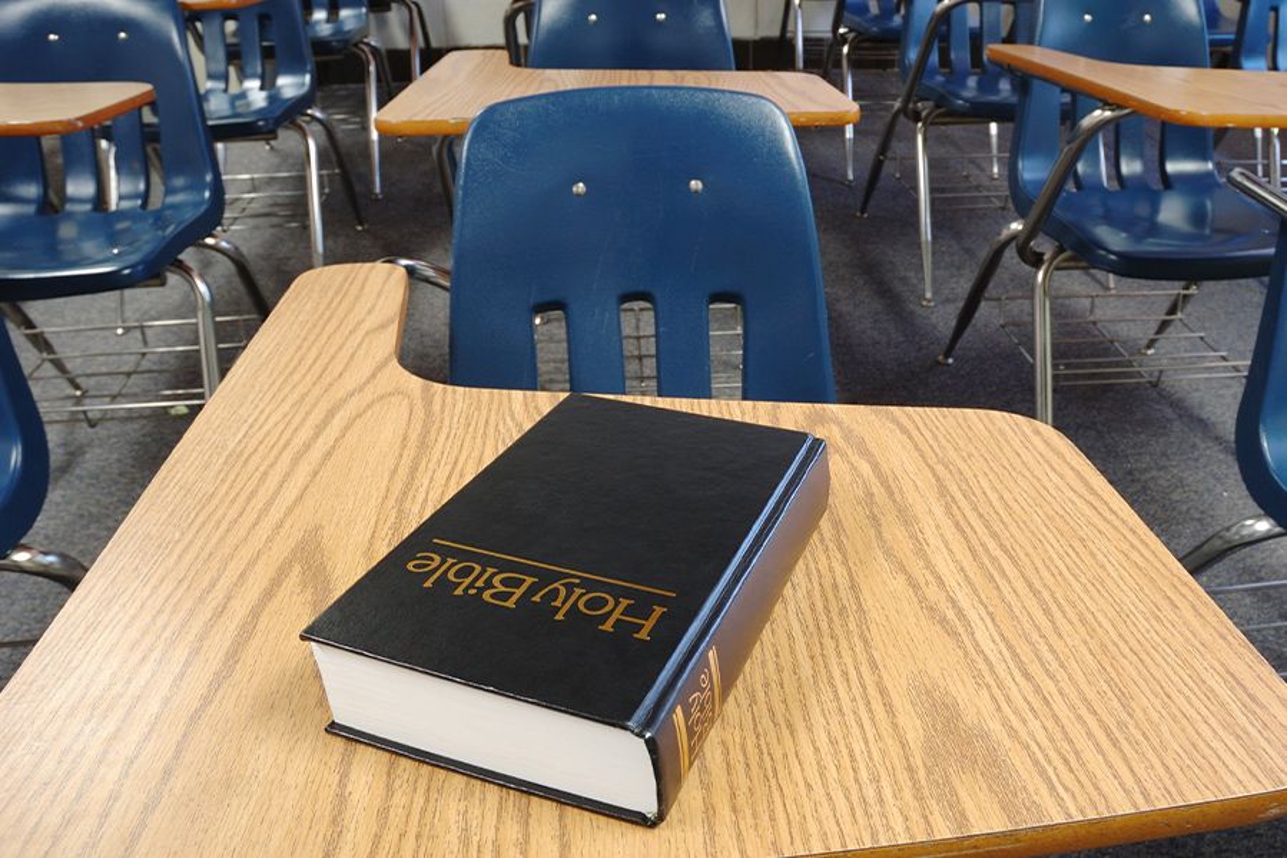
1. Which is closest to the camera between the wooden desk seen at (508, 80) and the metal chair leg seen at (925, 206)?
wooden desk
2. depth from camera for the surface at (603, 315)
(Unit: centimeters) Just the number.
112.3
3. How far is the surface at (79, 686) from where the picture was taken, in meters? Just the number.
0.721
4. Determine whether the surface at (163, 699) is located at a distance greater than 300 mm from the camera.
Yes.
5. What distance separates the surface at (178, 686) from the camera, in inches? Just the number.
28.4
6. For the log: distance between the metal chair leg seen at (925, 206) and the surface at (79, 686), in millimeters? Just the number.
1806
